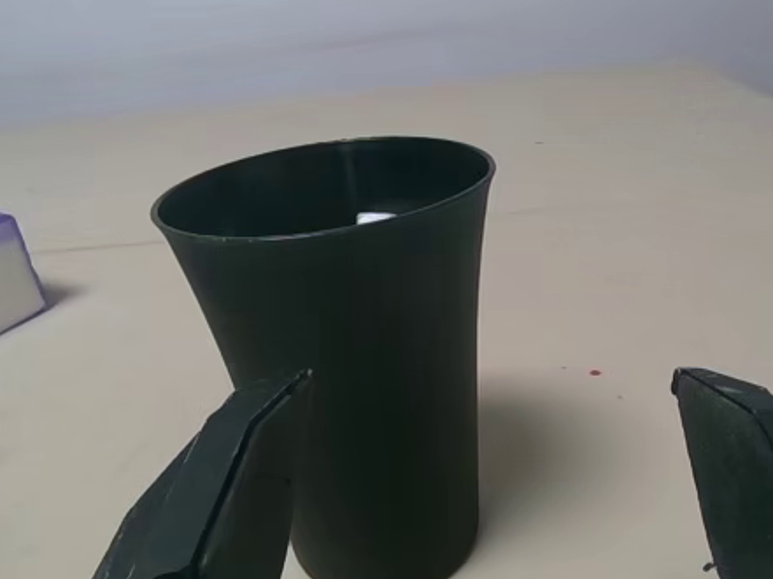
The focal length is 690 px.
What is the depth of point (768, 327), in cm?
31.4
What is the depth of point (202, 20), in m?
1.095
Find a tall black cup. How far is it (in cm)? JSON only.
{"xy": [300, 286], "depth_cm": 14.5}
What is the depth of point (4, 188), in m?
0.720
